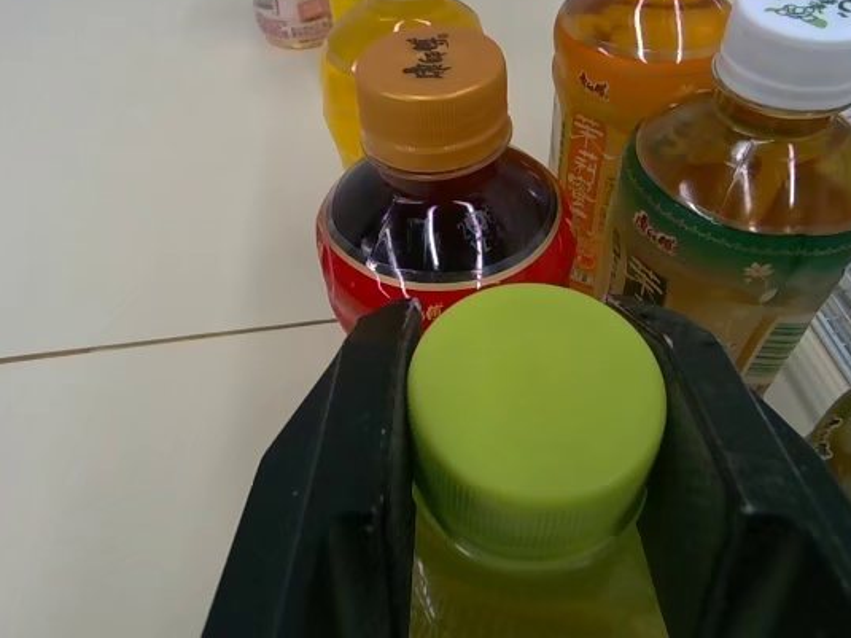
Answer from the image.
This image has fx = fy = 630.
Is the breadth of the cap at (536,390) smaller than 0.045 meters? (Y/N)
Y

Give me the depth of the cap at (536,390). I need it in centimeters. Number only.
7.3

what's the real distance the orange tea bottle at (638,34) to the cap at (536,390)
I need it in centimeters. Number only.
14.9

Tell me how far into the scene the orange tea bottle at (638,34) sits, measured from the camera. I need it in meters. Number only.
0.189

